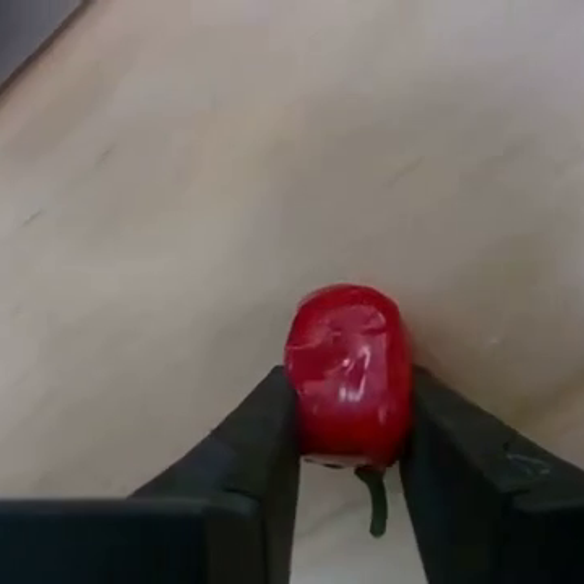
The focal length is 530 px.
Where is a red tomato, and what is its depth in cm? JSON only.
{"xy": [347, 347], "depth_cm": 9.2}
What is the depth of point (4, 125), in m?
0.151
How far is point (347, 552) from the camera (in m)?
0.119
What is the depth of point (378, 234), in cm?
11.3
